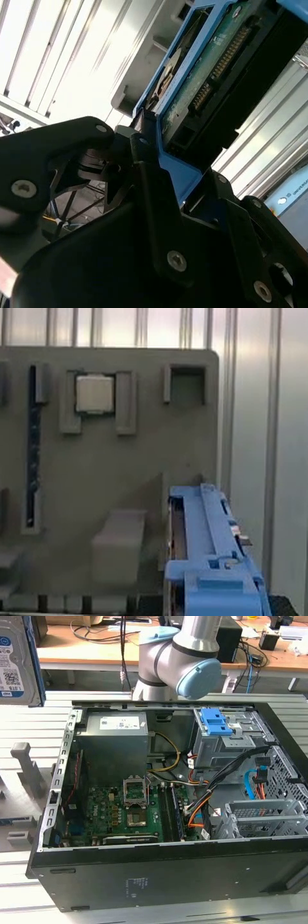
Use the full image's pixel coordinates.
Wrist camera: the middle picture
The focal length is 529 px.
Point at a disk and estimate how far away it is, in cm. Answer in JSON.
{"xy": [214, 603], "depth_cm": 12.2}
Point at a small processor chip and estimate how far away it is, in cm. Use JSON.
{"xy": [95, 395], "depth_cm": 45.0}
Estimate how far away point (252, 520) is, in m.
0.469
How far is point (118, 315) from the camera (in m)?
0.468
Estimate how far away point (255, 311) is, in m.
0.470
